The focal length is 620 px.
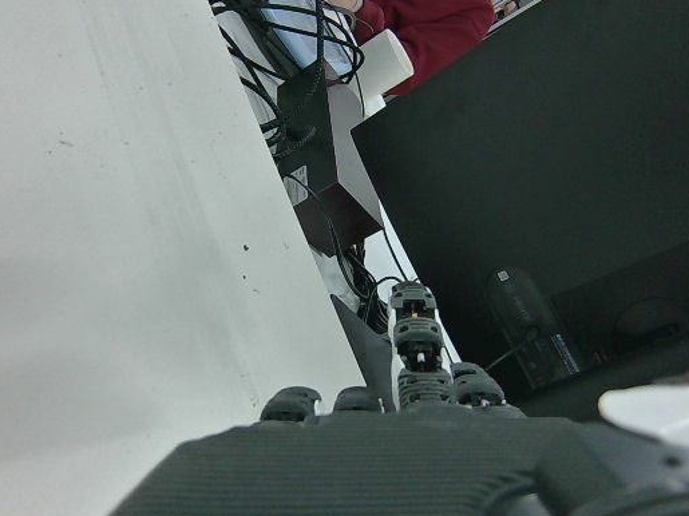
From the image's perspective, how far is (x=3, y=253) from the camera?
23.4 cm

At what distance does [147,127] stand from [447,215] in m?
0.273

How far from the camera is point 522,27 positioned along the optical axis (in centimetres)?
49.1

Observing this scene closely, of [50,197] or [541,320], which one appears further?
[541,320]

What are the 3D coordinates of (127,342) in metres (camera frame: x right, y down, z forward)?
(-0.092, 0.036, 0.266)

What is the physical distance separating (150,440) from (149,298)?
0.066 meters

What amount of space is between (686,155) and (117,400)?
0.398 m

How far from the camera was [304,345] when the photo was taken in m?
0.386

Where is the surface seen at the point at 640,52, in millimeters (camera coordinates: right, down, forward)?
(212, -147, 437)

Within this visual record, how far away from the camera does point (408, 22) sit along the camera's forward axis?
3.735 feet

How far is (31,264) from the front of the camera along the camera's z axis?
24.1cm

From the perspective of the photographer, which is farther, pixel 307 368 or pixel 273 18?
pixel 273 18

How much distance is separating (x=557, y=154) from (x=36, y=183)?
1.206ft

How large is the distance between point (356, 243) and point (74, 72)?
35.6cm

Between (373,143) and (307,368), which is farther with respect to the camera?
(373,143)

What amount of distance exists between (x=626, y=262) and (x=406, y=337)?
0.321m

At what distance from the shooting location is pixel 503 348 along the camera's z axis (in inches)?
19.95

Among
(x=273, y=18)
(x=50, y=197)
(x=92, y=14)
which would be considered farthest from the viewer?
(x=273, y=18)

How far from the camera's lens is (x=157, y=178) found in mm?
333

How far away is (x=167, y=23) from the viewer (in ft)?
1.370

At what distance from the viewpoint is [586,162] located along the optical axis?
46.7 cm

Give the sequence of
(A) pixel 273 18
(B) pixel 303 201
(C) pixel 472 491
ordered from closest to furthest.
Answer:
(C) pixel 472 491 → (B) pixel 303 201 → (A) pixel 273 18

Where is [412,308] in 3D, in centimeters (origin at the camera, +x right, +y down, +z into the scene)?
(2.4, 1.7, 21.7)
